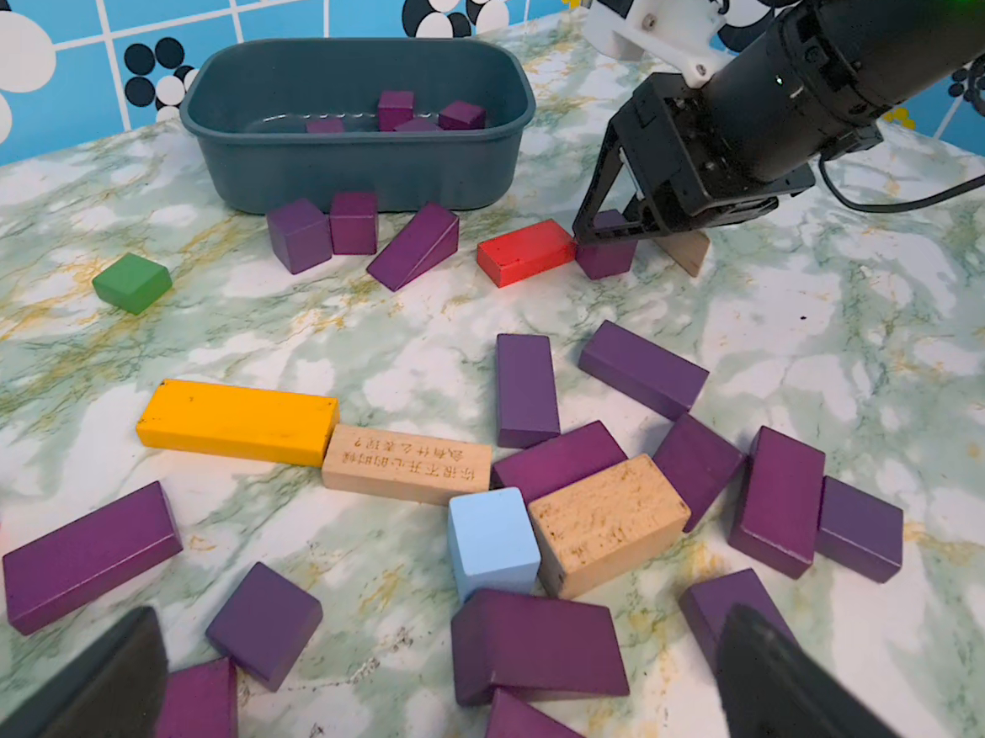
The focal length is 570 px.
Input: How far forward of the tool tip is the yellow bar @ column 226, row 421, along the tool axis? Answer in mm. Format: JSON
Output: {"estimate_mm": 157}
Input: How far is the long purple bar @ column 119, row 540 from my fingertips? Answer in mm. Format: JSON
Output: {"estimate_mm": 186}
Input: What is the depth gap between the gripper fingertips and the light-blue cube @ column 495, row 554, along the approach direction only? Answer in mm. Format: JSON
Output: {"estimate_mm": 89}
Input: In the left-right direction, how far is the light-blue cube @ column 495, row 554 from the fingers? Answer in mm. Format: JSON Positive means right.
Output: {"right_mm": 25}
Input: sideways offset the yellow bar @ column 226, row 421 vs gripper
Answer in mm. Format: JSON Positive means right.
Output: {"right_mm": -97}
